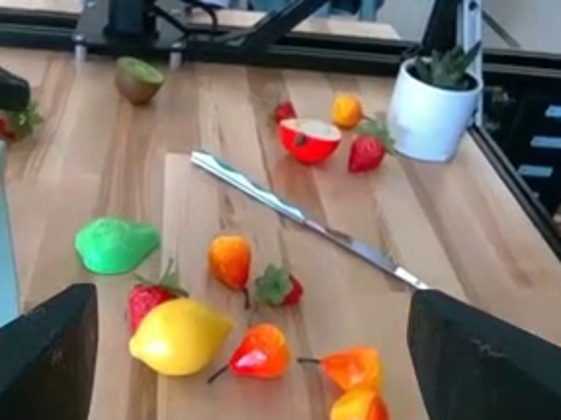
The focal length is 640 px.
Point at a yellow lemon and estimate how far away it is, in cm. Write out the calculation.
Pixel: (184, 329)
Edge pixels: (156, 371), (199, 304)
Span in the image = sqrt((199 - 156)**2 + (371 - 304)**2) = 80 px
Physical span ~ 4.6 cm
Distance from the camera = focal length * physical span / span in the image = 640 * 4.6 / 80 = 36.8 cm
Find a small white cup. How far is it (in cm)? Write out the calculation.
Pixel: (432, 112)
Edge pixels: (392, 104), (468, 123)
Span in the image = sqrt((468 - 392)**2 + (123 - 104)**2) = 78 px
Physical span ~ 7.1 cm
Distance from the camera = focal length * physical span / span in the image = 640 * 7.1 / 78 = 58.3 cm
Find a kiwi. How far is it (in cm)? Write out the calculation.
Pixel: (137, 77)
Edge pixels: (116, 67), (155, 93)
Span in the image = sqrt((155 - 116)**2 + (93 - 67)**2) = 47 px
Physical span ~ 4.6 cm
Distance from the camera = focal length * physical span / span in the image = 640 * 4.6 / 47 = 62.6 cm
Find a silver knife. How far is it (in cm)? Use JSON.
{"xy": [202, 161], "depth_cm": 55.2}
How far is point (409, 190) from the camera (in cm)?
56.2
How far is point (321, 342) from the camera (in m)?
0.409
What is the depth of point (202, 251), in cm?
47.0
